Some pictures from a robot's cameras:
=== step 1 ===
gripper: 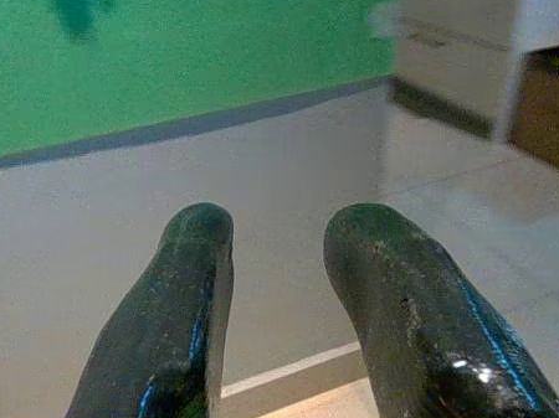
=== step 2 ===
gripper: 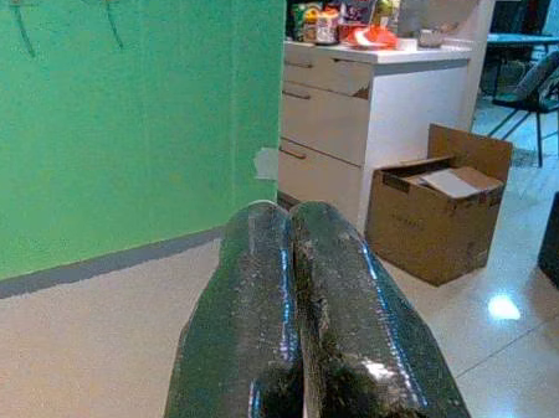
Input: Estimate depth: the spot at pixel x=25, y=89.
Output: Around 0.444 meters.
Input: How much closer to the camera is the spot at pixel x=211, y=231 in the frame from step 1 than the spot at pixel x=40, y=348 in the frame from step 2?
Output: 0.467 meters.
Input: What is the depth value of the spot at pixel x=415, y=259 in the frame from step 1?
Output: Around 0.074 meters.
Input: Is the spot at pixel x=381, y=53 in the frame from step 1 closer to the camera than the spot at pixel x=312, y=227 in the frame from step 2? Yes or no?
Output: No.
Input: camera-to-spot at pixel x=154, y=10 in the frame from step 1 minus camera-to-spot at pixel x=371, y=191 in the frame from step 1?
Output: Around -0.257 meters.
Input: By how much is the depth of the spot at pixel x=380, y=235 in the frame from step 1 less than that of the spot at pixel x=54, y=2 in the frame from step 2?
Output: 0.351 meters.
